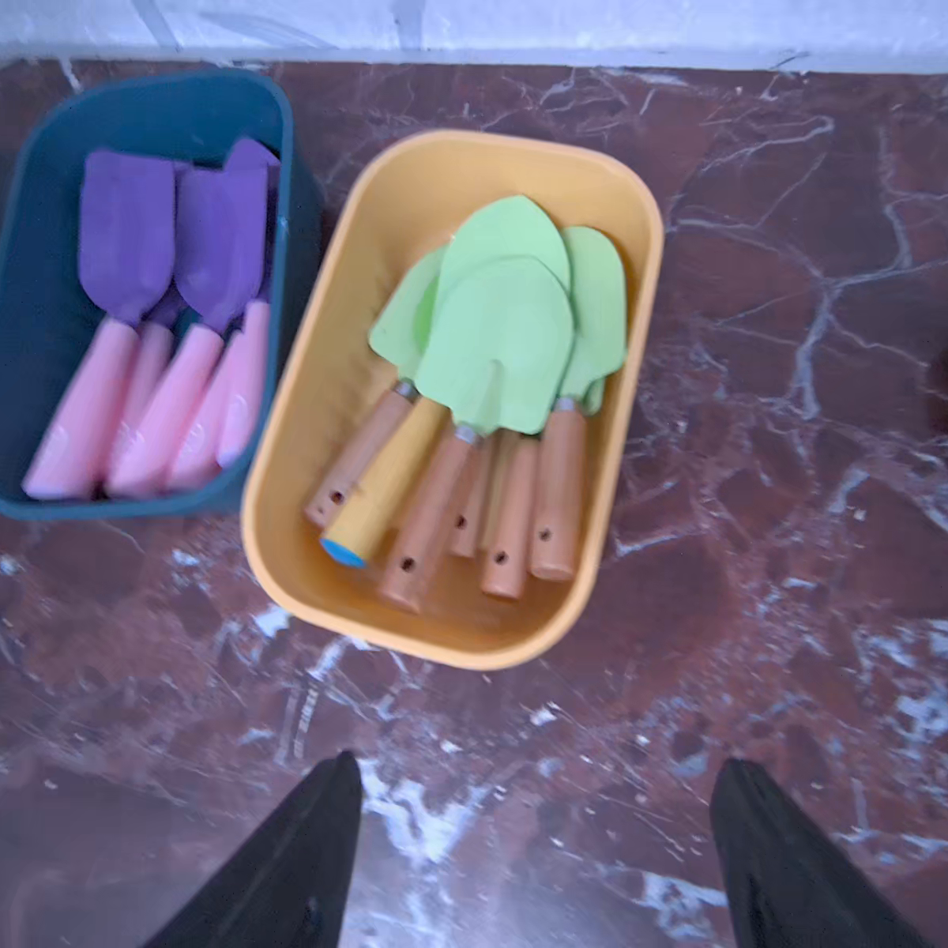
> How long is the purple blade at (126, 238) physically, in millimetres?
107 millimetres
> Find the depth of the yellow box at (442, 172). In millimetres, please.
303 millimetres
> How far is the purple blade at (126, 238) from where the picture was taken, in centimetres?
33.5 centimetres
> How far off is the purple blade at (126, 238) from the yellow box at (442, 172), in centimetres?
20.8 centimetres
